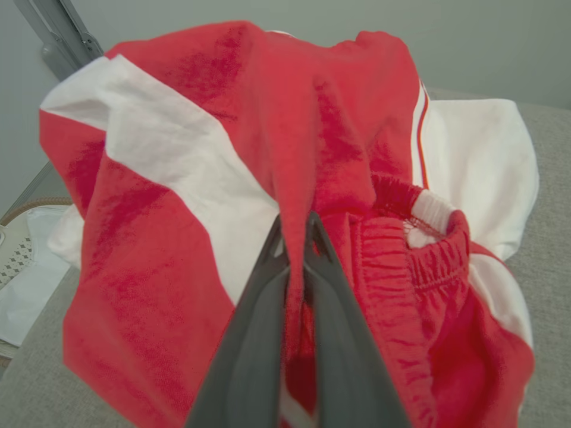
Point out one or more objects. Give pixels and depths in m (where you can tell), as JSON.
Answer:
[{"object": "elastic waistband", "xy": [420, 262]}, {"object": "garment", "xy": [194, 179], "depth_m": 0.121}]

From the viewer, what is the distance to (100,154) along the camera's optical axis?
12.5 cm

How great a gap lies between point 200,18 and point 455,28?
41.9 centimetres

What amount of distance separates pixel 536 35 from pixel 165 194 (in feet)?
1.776

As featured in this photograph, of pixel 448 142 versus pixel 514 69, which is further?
pixel 514 69

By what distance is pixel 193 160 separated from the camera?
11.9 cm

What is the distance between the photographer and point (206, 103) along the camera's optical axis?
0.375ft

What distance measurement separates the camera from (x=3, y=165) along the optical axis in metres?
0.529

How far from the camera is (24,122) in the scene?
0.547 metres

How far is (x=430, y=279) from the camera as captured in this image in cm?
10.1

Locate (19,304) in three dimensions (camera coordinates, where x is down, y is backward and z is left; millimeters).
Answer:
(145, -452, 423)

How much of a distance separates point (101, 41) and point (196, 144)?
69.8 centimetres

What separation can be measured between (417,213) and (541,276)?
8.0 cm

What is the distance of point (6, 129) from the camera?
20.42 inches

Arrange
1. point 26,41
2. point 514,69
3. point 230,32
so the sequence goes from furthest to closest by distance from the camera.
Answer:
point 26,41
point 514,69
point 230,32

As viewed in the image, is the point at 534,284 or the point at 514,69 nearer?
the point at 534,284

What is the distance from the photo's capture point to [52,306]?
0.172 metres

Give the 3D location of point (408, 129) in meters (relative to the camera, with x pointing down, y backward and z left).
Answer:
(-0.048, -0.163, -0.070)
